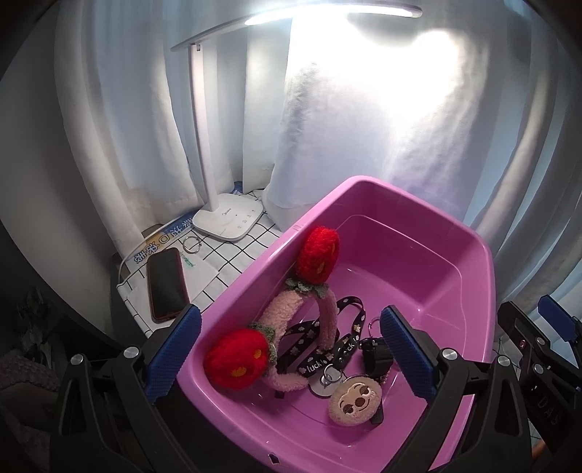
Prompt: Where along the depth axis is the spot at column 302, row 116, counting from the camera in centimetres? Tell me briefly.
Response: It's about 29.4 centimetres away.

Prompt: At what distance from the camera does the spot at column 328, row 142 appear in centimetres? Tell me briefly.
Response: Looks like 34.7 centimetres.

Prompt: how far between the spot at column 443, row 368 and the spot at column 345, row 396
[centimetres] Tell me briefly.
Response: It's about 23.6 centimetres.

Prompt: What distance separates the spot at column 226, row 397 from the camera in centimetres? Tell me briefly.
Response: Roughly 15.1 centimetres.

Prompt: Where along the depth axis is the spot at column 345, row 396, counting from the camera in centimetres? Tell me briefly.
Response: Estimated at 23.3 centimetres.

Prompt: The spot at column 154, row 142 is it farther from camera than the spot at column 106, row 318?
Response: nope

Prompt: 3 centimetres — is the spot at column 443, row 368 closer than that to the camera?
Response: nope

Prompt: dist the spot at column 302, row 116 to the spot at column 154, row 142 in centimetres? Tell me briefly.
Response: The distance is about 27.5 centimetres.

